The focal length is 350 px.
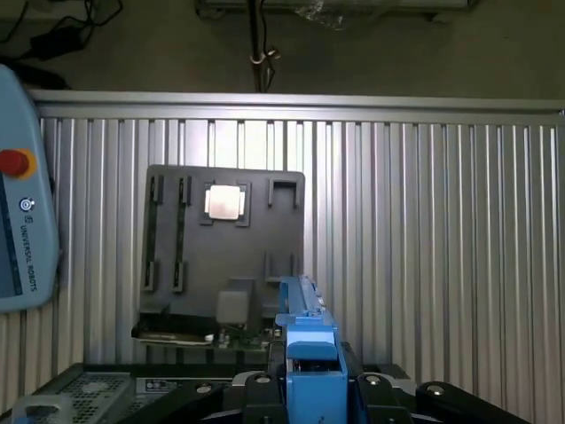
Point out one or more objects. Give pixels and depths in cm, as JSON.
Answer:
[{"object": "pale blue-grey teach pendant", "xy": [20, 221], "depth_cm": 41.3}]

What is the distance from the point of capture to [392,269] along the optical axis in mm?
466

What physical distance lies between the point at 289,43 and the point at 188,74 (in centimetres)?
39.3

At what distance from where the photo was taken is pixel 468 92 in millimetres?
1341

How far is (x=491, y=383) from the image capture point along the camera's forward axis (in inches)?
18.40

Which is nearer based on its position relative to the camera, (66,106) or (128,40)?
(66,106)

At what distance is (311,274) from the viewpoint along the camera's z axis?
0.458 metres

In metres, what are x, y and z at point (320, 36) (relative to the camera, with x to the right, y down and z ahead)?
(0.143, -0.658, 1.312)

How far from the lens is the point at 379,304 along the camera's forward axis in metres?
0.463

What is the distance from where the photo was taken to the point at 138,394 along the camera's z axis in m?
0.423

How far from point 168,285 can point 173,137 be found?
0.193m

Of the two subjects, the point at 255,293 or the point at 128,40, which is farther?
the point at 128,40

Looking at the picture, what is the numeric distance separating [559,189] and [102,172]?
629mm

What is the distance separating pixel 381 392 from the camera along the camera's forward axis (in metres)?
0.091

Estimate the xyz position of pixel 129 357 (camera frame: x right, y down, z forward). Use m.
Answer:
(-0.197, 0.187, 0.443)

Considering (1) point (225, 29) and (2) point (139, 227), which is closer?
(2) point (139, 227)

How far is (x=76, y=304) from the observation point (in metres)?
0.442

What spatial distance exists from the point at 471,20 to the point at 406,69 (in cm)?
34.5
